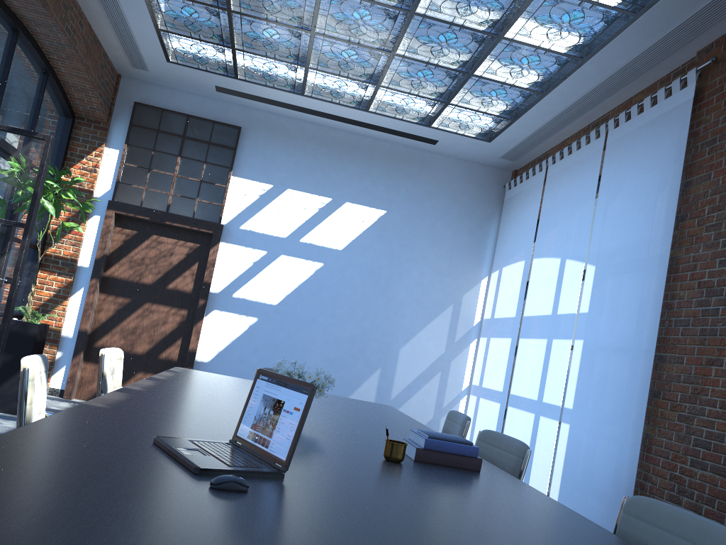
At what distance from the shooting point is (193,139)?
25.8ft

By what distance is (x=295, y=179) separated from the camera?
8093 millimetres

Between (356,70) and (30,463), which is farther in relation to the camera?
(356,70)

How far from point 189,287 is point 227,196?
124cm

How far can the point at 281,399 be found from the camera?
6.53 feet

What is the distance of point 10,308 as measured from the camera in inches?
197

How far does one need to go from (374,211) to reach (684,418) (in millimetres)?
4895

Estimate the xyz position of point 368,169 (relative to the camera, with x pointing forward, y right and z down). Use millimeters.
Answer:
(8252, 70, -1684)

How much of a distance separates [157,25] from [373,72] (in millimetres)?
2208

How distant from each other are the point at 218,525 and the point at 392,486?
84 centimetres

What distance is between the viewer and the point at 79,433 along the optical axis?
1.90m

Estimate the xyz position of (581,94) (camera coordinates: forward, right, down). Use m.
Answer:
(5.98, 2.08, -1.93)

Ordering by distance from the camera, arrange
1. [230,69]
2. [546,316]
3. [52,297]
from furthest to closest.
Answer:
1. [52,297]
2. [230,69]
3. [546,316]

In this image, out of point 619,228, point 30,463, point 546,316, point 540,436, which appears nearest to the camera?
point 30,463

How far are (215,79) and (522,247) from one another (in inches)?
162

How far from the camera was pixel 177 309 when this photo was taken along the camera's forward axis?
7829 millimetres

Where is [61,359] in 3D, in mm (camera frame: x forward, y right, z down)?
(7535, -3618, 741)

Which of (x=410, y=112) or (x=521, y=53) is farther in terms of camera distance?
(x=410, y=112)

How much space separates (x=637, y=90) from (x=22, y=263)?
18.1ft

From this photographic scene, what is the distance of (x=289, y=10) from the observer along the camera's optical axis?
5.51 m

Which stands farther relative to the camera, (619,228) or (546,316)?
(546,316)

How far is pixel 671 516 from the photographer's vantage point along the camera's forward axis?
1948 mm

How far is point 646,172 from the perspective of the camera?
5125 millimetres
